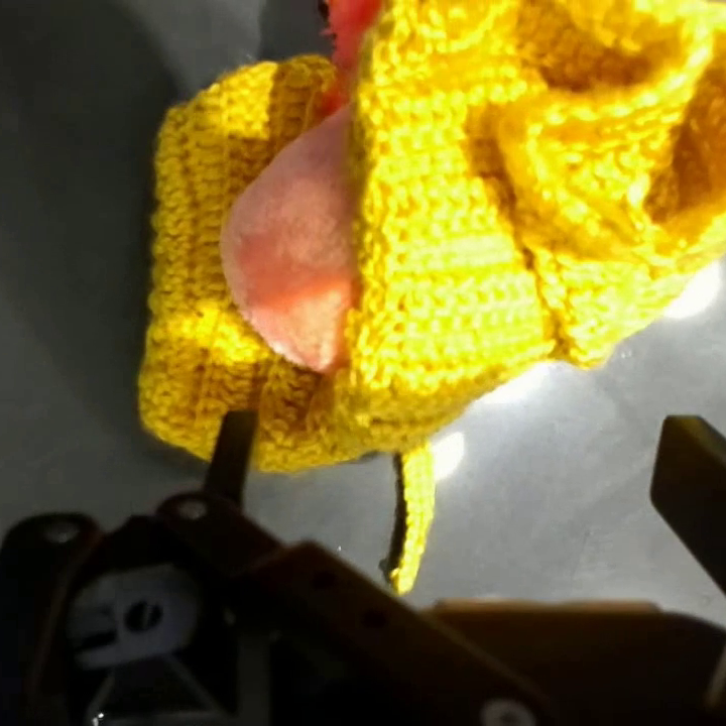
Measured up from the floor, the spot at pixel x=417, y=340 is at 9 centimeters.
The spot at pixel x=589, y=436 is 0 centimeters above the floor.
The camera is 29 centimeters above the floor.
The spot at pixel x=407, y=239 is 10 centimeters above the floor.
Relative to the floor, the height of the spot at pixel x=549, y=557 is 0 centimeters.
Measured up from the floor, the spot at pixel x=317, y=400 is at 3 centimeters.
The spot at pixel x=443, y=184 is 10 centimeters above the floor.
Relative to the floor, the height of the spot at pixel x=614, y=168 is 10 centimeters.
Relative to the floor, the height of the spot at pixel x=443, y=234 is 10 centimeters.
